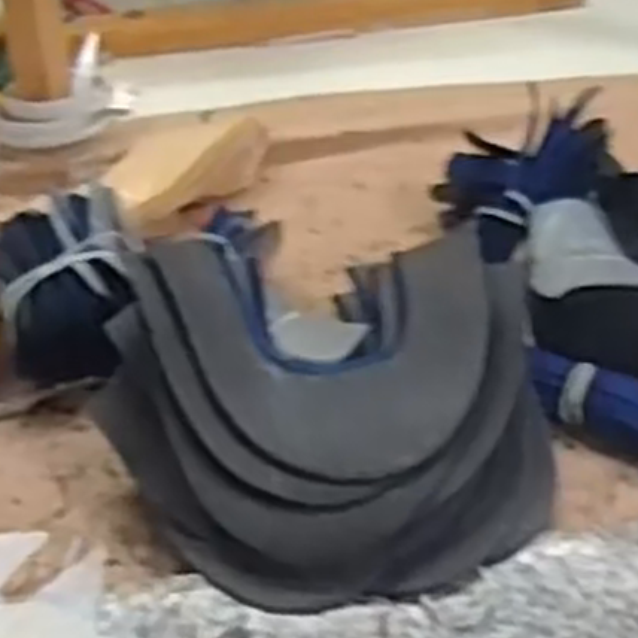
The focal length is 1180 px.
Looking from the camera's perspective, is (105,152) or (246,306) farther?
(105,152)

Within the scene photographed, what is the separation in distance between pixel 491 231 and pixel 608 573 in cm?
25.2

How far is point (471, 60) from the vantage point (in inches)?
40.13

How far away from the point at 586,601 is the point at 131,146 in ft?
1.58

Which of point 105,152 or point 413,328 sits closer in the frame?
point 413,328

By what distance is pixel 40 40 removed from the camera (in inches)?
34.36

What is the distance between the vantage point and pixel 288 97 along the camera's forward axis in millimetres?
998

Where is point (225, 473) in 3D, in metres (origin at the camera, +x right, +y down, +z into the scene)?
(-0.046, 0.075, 0.600)

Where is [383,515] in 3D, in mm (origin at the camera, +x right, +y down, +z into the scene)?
(31, 92, 587)

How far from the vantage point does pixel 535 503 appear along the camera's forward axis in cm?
62.6

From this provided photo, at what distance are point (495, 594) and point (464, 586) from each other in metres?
0.01

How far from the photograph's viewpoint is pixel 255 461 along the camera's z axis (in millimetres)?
598

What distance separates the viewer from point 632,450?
67.1 centimetres

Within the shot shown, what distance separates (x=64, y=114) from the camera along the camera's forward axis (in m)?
0.93

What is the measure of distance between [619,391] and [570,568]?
0.12 metres

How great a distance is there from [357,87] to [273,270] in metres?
0.28

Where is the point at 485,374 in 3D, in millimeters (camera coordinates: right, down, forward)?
(87, 28, 633)

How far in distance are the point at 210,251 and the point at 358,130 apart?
0.904 feet

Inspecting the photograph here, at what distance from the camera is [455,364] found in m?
0.63

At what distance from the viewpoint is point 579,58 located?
101.1 cm
